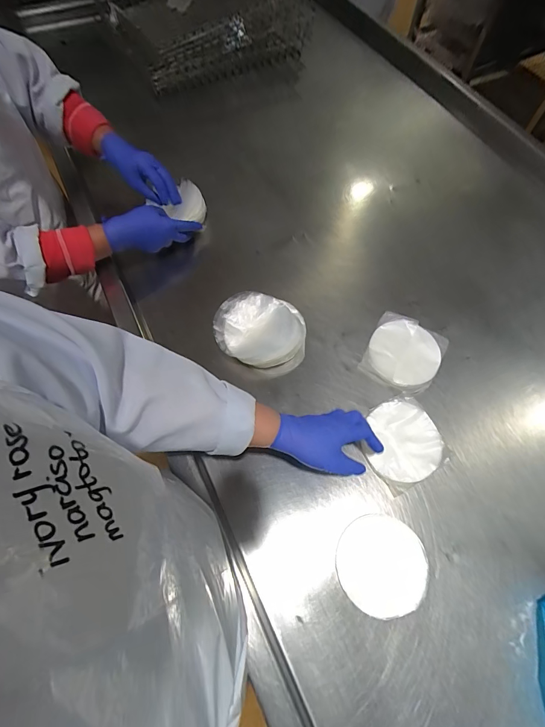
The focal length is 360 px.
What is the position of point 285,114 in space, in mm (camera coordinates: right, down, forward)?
(35, -680, 973)

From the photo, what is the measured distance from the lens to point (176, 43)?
939mm

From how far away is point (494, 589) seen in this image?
494 millimetres

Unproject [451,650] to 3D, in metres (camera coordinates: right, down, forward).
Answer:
(0.234, 0.374, 0.463)

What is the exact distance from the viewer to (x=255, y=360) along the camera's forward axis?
58.7cm

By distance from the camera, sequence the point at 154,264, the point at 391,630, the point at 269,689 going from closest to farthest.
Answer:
the point at 269,689 → the point at 391,630 → the point at 154,264

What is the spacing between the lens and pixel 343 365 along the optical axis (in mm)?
631

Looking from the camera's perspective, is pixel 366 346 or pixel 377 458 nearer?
pixel 377 458

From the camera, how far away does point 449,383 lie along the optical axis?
615 millimetres

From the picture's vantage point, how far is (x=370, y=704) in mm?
434

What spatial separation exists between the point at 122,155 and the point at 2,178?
0.201 meters

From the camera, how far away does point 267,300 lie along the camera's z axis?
0.622 m

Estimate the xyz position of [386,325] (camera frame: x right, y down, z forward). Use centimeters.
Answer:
(20.8, -6.9, 64.8)

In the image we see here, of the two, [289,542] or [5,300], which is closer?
[5,300]

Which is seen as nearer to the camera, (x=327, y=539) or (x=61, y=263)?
(x=327, y=539)

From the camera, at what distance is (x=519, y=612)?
1.592 feet

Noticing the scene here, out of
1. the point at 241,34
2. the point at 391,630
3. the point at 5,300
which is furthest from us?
the point at 241,34

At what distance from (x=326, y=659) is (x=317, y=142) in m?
1.186

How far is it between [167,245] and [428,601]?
73.4cm

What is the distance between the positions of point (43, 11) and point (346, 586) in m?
2.025

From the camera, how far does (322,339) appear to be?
641mm

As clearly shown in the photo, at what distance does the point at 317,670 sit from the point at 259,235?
72.4cm

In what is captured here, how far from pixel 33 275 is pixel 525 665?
0.903 metres
